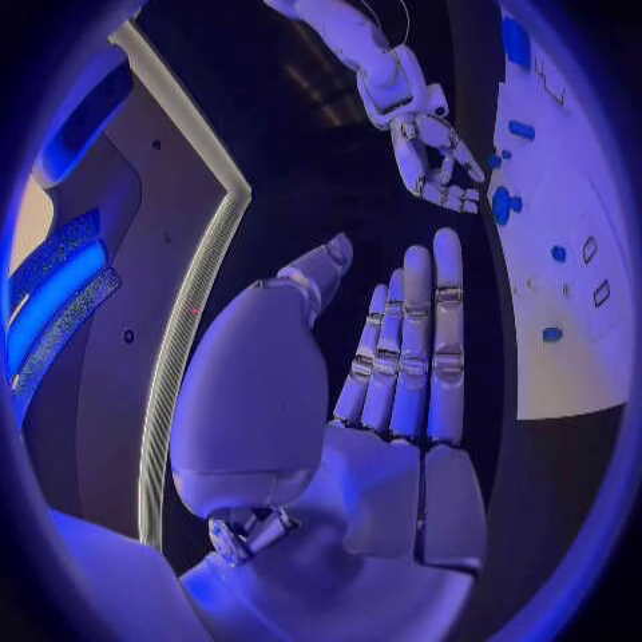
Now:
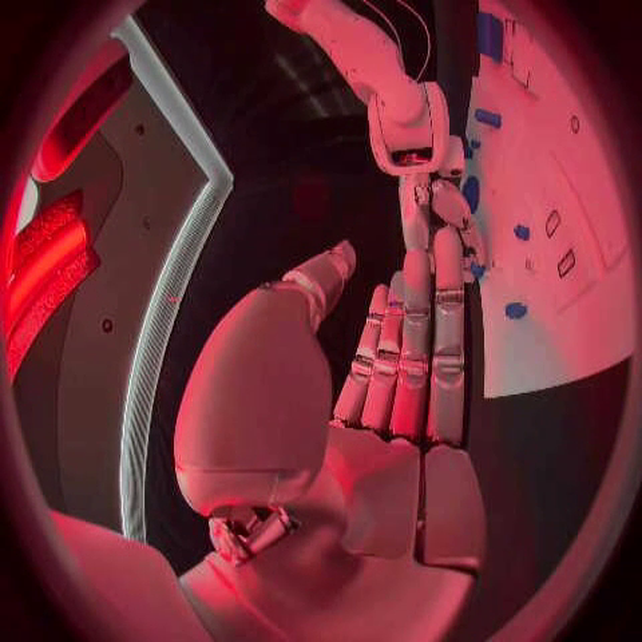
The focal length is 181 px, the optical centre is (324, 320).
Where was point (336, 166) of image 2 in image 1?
[354, 174]
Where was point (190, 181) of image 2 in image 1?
[209, 195]
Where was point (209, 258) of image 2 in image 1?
[229, 271]
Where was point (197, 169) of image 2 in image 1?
[215, 182]
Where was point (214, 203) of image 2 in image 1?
[233, 216]
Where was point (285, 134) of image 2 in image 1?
[301, 144]
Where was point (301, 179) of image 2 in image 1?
[320, 189]
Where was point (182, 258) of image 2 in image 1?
[202, 271]
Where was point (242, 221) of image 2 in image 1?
[262, 233]
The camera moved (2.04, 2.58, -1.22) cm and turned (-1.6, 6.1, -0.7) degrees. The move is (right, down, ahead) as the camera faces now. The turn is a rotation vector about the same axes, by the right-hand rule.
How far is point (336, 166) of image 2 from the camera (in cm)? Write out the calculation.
Same point in image 1: (354, 174)
Lens distortion: too large to triangulate
Depth ~ 104.4 cm
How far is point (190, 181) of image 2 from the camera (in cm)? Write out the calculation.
Same point in image 1: (209, 195)
Lens distortion: too large to triangulate
Depth ~ 124.4 cm
